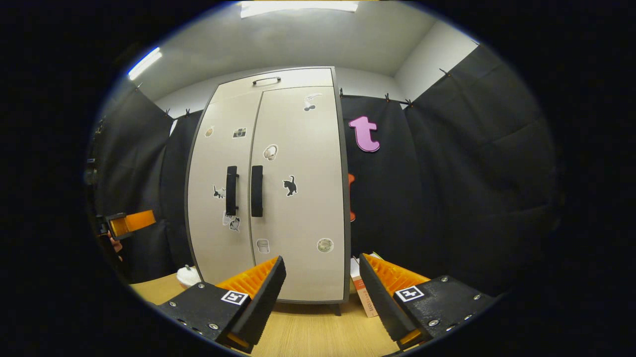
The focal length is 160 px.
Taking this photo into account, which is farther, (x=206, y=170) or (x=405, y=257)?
(x=405, y=257)

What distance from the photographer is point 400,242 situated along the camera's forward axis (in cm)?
81.7

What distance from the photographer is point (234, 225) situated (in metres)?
0.40

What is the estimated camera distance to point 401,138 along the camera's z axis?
93.1 cm

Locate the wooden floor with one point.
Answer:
(307, 332)

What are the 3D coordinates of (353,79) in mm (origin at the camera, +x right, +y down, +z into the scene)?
(427, -1456, 1564)

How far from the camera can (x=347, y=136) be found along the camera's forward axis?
0.94 metres

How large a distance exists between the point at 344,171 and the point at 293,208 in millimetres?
174

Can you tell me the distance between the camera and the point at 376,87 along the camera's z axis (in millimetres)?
1559

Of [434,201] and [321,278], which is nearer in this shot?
[321,278]

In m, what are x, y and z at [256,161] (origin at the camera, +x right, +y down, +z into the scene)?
(-0.176, -0.066, 0.419)

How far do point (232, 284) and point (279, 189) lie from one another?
1.114 ft

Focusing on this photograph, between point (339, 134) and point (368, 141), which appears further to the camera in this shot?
point (368, 141)

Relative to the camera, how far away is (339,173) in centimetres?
42.2

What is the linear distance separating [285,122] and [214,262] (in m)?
0.57

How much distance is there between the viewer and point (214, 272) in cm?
37.3

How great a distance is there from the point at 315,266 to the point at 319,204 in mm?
205

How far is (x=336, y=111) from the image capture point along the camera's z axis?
0.45 m
